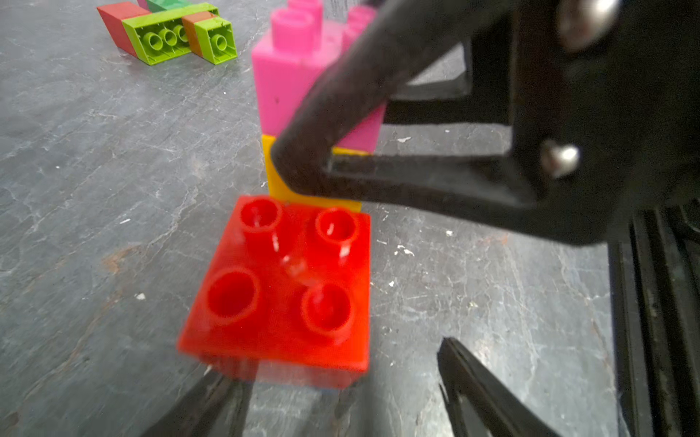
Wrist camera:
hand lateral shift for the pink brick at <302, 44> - 1.0 cm left
